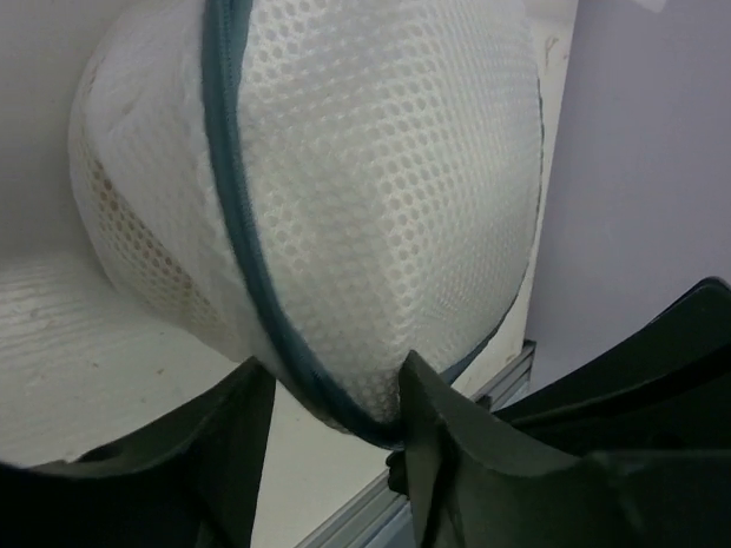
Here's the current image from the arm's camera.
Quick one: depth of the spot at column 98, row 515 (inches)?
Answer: 1.9
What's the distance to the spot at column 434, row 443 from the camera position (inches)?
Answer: 3.4
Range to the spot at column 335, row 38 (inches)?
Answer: 4.2
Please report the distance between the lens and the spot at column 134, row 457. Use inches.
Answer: 2.6
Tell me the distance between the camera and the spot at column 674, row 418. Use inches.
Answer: 5.2
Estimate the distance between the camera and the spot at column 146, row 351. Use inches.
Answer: 8.6
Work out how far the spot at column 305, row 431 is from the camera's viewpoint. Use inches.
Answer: 13.0
